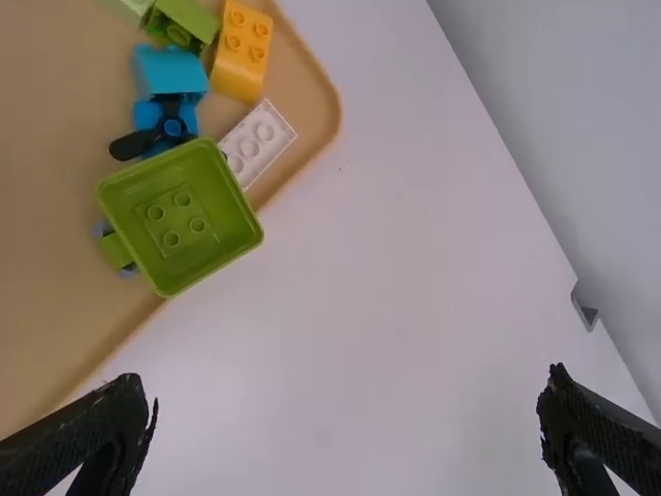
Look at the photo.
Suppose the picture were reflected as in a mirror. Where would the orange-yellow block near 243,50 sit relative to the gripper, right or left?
right
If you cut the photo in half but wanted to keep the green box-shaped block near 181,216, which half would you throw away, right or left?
right
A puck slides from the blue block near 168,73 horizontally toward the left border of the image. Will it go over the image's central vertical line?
no
